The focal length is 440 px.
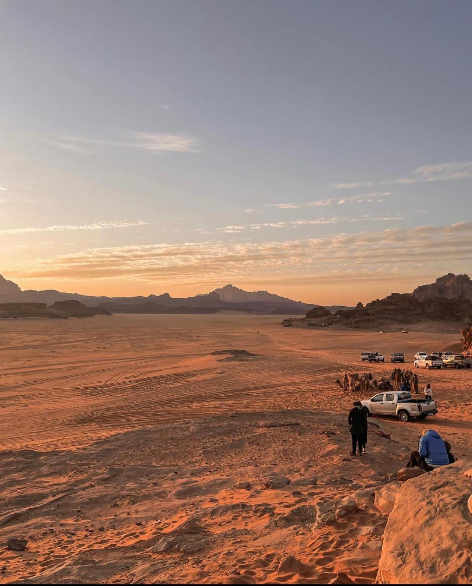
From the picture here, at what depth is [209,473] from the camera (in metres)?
11.2

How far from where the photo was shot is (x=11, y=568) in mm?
6719

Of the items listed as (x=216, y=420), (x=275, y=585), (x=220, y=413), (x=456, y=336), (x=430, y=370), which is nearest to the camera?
(x=275, y=585)

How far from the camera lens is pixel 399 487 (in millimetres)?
7203

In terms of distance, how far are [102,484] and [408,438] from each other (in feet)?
34.3

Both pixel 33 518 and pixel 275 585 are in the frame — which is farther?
pixel 33 518

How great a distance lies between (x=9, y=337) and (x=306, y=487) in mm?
66018

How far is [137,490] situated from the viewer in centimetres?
1015

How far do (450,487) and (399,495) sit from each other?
2.28 ft

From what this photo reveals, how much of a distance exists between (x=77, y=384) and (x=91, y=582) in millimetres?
24612

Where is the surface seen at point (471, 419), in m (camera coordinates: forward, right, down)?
(18.48, 9.87, 5.27)

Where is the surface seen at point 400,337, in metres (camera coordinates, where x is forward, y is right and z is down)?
(73.00, 27.18, 7.38)

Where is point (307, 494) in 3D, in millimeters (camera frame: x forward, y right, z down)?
(9070, 1475, 4140)

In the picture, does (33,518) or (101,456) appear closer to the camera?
(33,518)

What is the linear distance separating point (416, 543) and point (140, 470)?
8121mm

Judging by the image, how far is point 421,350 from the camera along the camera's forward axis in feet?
188

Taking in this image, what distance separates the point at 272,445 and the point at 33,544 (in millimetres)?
7395

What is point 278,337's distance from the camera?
251 ft

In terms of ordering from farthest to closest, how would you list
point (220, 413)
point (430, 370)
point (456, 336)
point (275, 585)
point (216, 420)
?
1. point (456, 336)
2. point (430, 370)
3. point (220, 413)
4. point (216, 420)
5. point (275, 585)

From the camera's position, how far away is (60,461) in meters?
12.3

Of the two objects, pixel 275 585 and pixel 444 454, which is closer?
pixel 275 585

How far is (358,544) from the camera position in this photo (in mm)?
6219

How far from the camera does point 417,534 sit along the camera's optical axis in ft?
17.1
